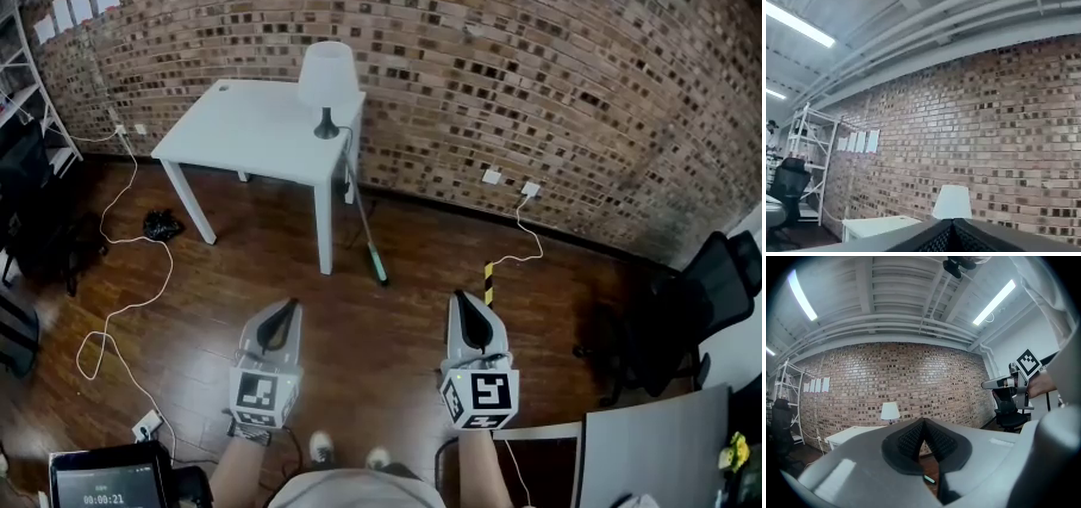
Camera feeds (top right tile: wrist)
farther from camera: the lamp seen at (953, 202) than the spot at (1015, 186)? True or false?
False
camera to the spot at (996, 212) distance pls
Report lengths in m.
1.031
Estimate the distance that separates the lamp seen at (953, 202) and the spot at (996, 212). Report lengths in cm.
47.7
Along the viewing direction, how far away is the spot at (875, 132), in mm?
2211
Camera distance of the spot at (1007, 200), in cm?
101.3
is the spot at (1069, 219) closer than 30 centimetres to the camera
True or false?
False
